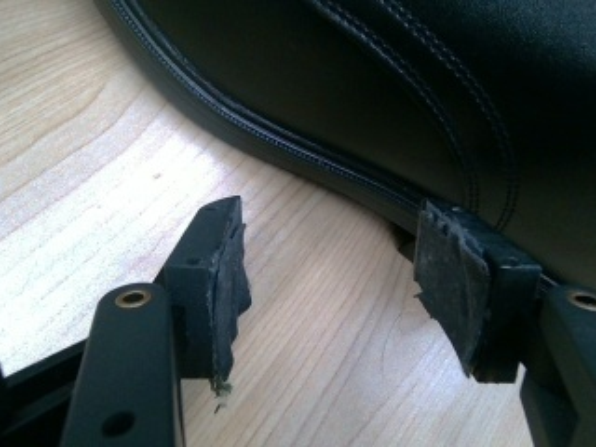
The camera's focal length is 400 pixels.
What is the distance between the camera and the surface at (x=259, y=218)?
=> 13.4 centimetres
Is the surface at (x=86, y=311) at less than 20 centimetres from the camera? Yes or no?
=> yes
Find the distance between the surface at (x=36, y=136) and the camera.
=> 12.0 centimetres
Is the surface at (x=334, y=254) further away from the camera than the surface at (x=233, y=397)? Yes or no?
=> yes
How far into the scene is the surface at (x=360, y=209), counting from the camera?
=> 14.7 centimetres
